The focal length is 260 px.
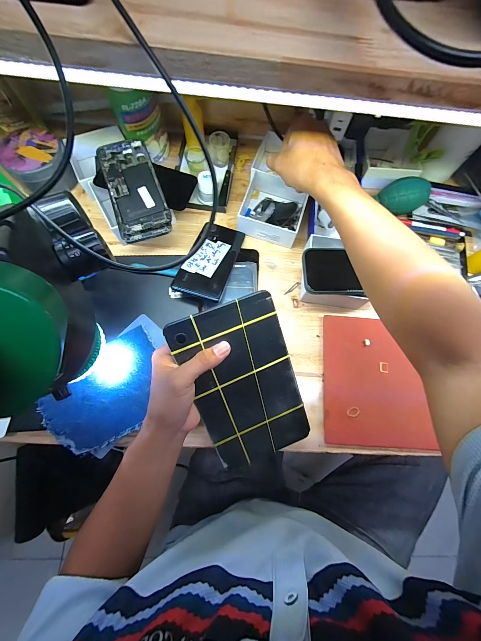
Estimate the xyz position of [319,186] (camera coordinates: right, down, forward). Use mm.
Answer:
(91, -153, 300)

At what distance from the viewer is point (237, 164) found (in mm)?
501

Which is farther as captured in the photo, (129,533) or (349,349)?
(349,349)

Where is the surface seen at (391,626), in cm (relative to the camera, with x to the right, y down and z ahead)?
(10.1, 20.4, 16.3)

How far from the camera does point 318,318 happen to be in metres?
0.429

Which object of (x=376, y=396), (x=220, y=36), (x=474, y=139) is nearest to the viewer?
(x=220, y=36)

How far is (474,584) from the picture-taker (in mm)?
178

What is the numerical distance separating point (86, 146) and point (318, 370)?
55.2cm

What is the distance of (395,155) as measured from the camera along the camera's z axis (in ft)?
1.712

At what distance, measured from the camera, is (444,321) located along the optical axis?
22.5cm

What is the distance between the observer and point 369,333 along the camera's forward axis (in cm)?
40.9

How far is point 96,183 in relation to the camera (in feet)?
1.427

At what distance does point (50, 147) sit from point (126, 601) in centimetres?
59.7

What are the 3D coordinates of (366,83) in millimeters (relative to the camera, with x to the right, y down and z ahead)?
(81, -152, 168)

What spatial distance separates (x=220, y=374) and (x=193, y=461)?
0.320 meters

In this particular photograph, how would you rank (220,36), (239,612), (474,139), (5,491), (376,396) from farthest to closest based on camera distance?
(5,491)
(474,139)
(376,396)
(239,612)
(220,36)

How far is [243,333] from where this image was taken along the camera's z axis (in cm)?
29.4

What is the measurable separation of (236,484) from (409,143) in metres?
0.718

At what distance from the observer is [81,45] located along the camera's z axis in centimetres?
16.4

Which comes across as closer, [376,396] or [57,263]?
[57,263]

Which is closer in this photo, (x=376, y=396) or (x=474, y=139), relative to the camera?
(x=376, y=396)

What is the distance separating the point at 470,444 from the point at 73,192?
25.43 inches

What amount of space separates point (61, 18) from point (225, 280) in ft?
0.917
